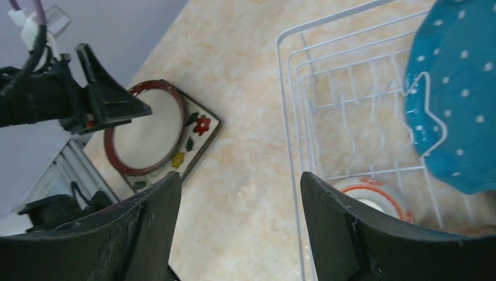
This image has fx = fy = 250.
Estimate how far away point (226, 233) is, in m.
0.410
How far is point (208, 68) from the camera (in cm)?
53.8
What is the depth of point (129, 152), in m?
0.518
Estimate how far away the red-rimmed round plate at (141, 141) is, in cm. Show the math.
Physical size ≈ 20.2 cm
Edge pixels: (122, 173), (173, 85)
Size in pixels = √((173 - 122)² + (173 - 85)²) = 102 px
Distance = focal length × physical size / size in pixels = 250 × 20.2 / 102 = 49.5 cm
